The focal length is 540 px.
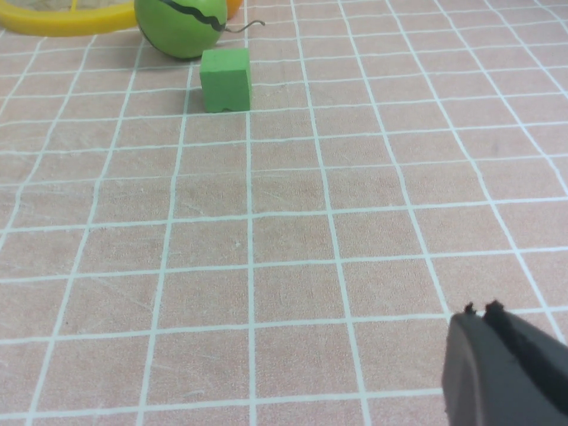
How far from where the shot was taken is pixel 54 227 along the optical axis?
0.32 m

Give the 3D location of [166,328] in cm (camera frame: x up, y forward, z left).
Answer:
(-5.7, 26.2, 5.8)

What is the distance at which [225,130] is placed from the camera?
38.7 cm

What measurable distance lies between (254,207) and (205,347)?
101mm

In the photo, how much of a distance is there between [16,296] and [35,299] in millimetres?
11

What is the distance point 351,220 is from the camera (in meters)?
0.31

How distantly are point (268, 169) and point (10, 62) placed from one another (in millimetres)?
285

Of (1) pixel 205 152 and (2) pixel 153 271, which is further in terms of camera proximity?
(1) pixel 205 152

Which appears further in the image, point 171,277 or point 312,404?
point 171,277

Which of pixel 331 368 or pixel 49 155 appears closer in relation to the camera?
pixel 331 368

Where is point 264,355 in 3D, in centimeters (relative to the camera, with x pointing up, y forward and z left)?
(-6.7, 24.8, 0.9)

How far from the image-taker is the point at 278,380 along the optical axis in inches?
9.40

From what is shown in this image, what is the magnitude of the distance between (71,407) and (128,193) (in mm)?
145

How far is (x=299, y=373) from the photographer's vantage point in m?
0.24

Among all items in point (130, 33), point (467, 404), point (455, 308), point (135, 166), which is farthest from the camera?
point (130, 33)

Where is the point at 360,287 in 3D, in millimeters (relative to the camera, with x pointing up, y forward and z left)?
(-39, 277, -39)

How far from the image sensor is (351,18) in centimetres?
51.8

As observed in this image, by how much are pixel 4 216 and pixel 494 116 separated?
33.4 cm

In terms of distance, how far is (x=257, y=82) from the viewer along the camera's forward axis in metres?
0.44

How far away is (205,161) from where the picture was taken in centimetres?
36.1

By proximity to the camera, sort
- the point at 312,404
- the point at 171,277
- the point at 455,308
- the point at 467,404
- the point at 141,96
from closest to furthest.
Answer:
1. the point at 467,404
2. the point at 312,404
3. the point at 455,308
4. the point at 171,277
5. the point at 141,96

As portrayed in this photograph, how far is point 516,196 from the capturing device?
32.5 cm

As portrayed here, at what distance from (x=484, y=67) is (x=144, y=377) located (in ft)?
1.17
